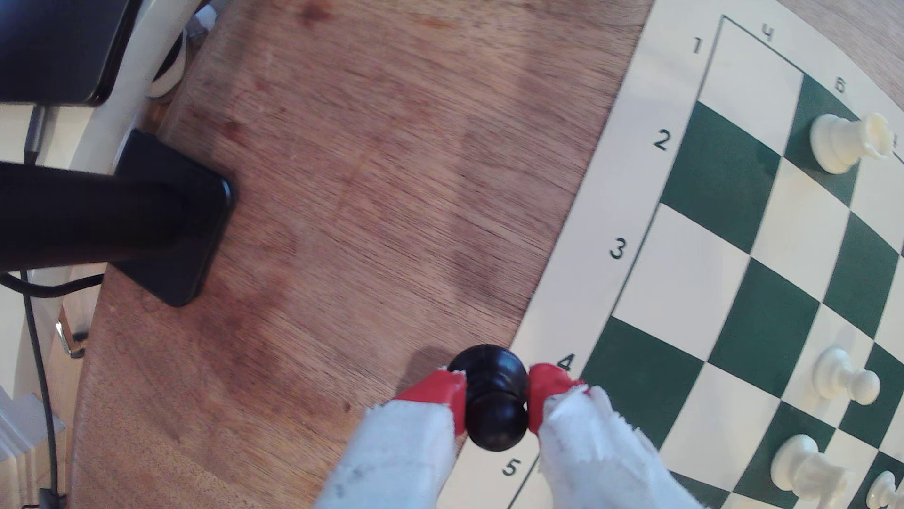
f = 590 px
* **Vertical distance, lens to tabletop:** 17 centimeters.
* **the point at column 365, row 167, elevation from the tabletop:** 0 centimeters.
